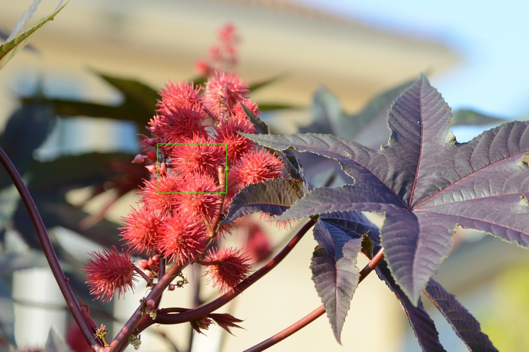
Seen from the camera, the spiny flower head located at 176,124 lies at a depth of 44.6 centimeters.
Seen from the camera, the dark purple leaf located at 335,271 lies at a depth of 43.2 centimeters.
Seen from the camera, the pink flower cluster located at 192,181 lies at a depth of 42.8 centimeters.
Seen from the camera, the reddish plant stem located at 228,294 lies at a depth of 43.2 centimeters.
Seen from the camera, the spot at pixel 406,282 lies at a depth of 36.1 centimeters.
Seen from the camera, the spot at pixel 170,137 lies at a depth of 44.9 centimeters.
